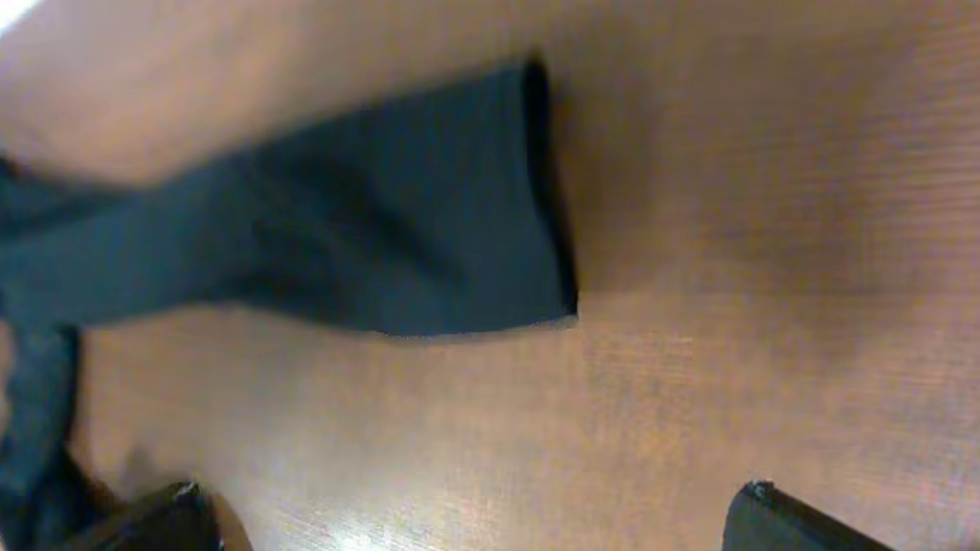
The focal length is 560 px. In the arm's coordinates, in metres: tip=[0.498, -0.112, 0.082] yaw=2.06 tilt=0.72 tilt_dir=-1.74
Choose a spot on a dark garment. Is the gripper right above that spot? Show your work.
Dark garment: at (371, 224)
Spot straight below the gripper: (636, 420)
Offset right in the picture ≈ -0.107 m
Offset up in the picture ≈ 0.066 m
Picture right, in the arm's axes = (cos(yaw), sin(yaw)) = (cos(2.06), sin(2.06)) = (-0.470, 0.883)
Picture up, in the arm's axes = (-sin(yaw), cos(yaw)) = (-0.883, -0.470)
Move = offset right × picture right + offset up × picture up = -0.107 × (-0.470, 0.883) + 0.066 × (-0.883, -0.470) = (-0.008, -0.126) m
Goal = tip + move = (0.498, -0.112) + (-0.008, -0.126) = (0.490, -0.238) m
Length of the move = √((-0.008)² + (-0.126)²) = 0.126 m
Lined up (within 0.02 m)? 0.126 ≥ 0.02, so no
